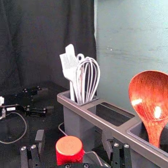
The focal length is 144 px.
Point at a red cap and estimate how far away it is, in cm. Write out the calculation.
Pixel: (69, 149)
Edge pixels: (55, 151), (83, 147)
Apparent span = √((83 - 55)² + (151 - 147)²) = 28 px
Actual span ≈ 2.9 cm
Distance = focal length × actual span / apparent span = 144 × 2.9 / 28 = 14.9 cm
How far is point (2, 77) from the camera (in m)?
0.78
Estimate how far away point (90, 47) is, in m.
0.89
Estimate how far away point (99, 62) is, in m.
0.92
